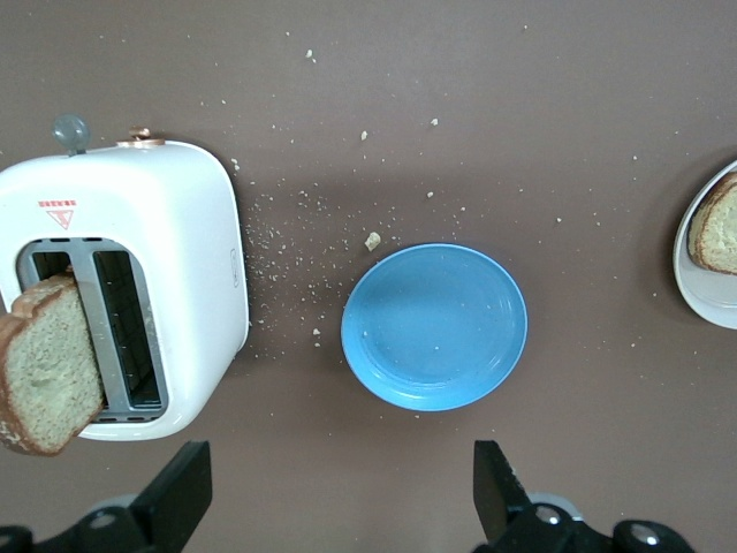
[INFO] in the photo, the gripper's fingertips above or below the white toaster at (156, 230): below
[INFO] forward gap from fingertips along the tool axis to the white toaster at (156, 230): 14.3 centimeters
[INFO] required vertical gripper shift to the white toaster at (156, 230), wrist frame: up: 8.4 centimeters
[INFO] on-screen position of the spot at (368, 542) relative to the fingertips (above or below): below
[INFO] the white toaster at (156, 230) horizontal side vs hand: left
